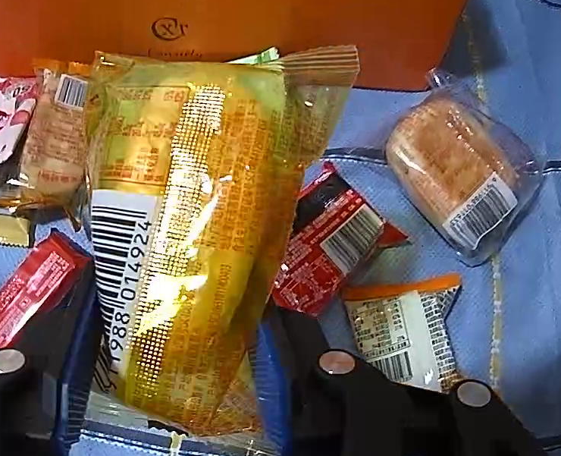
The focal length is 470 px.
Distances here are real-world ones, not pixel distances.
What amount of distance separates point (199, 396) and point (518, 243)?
217 mm

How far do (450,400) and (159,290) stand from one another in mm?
60

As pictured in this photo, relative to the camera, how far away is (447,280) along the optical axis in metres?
0.23

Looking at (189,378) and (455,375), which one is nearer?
(189,378)

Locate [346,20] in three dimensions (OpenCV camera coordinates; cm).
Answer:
(3.8, -10.6, 22.8)

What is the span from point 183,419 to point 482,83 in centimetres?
28.0

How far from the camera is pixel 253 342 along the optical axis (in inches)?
3.96

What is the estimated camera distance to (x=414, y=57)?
25.3 cm

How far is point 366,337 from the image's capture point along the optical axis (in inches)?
8.62

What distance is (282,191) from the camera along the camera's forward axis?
98mm

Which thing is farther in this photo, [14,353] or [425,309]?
[425,309]

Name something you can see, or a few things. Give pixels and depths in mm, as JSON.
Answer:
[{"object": "small orange-edged pack", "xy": [399, 322], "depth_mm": 215}, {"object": "bun", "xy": [452, 162], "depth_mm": 228}, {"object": "biscuit pack", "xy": [58, 132], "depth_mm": 231}, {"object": "red bar", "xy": [20, 306], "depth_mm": 207}, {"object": "yellow pack", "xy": [187, 231], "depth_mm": 91}, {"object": "red pack", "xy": [331, 238], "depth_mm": 222}]

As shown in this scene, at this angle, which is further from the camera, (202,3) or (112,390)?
(202,3)

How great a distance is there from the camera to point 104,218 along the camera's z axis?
0.09m

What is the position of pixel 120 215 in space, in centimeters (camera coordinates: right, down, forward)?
(-3.3, -0.2, 9.3)

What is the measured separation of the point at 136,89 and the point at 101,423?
0.577 ft

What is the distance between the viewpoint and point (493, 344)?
8.90 inches

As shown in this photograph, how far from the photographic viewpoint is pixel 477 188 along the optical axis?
222 mm
